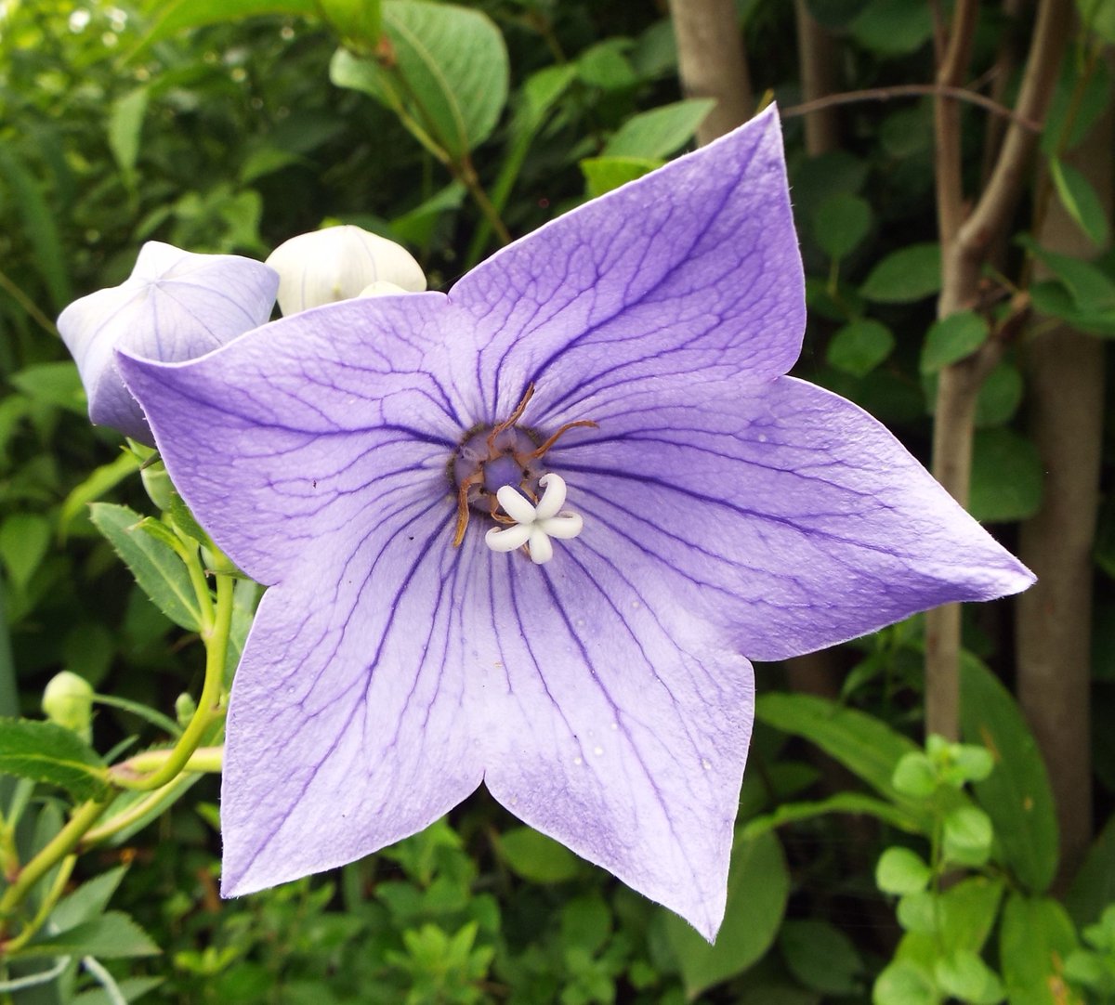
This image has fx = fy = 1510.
Q: Say the depth of the green stem seen at x=204, y=702. Reply in plain English.
A: Roughly 11.7 cm from the viewpoint.
Q: What's the actual width across the flower petal seen at x=775, y=514? Reply in plain English.
A: Approximately 2.1 cm.
Q: Can you estimate how long the flower petal seen at x=775, y=514 is? Reply in plain English.
A: 4.0 cm end to end.
Q: Quick check: how far is the green stem seen at x=204, y=702 from the flower petal seen at x=775, y=514? Reply in plain English.
A: About 4.7 cm, straight-line.
Q: From where this photo was taken, how far away is the flower petal seen at x=775, y=514? Reply in plain English.
A: The depth is 12.0 cm.
